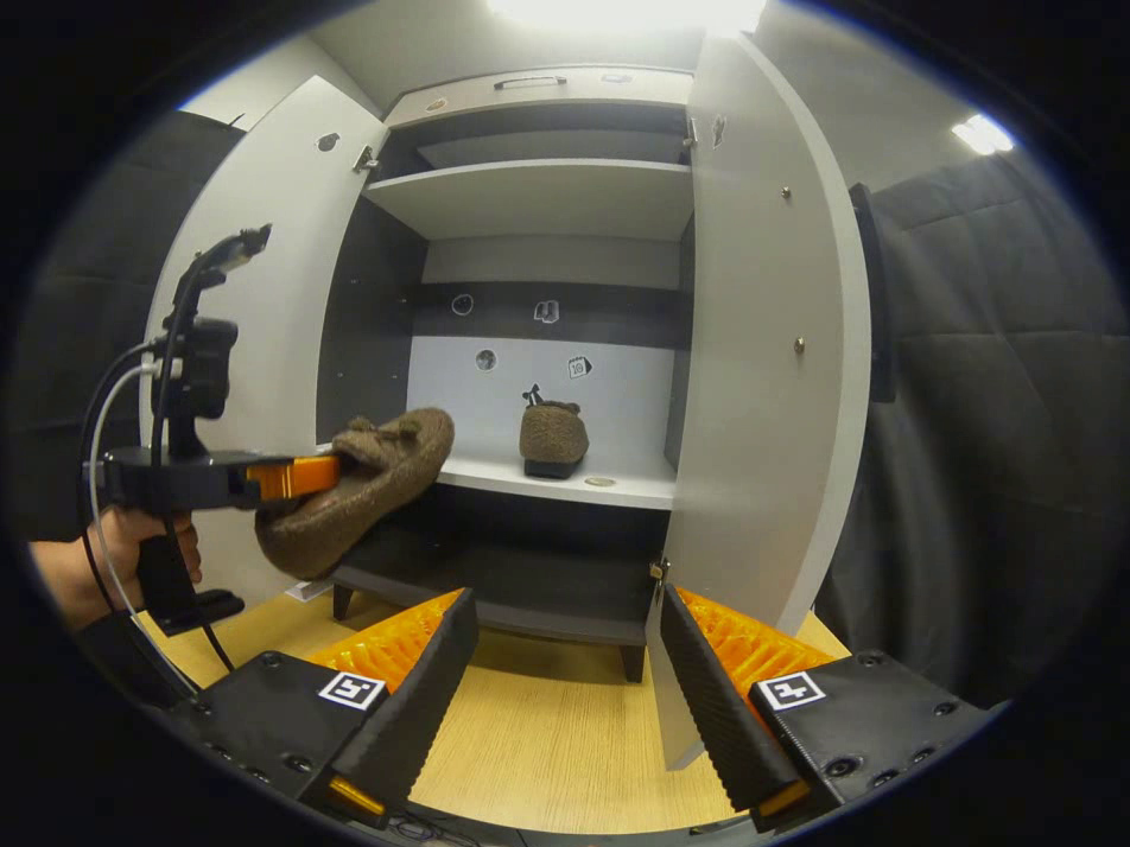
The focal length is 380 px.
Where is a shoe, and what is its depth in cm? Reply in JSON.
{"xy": [551, 440], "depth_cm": 41.6}
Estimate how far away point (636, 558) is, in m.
0.57
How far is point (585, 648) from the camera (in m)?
0.47
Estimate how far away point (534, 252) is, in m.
0.65
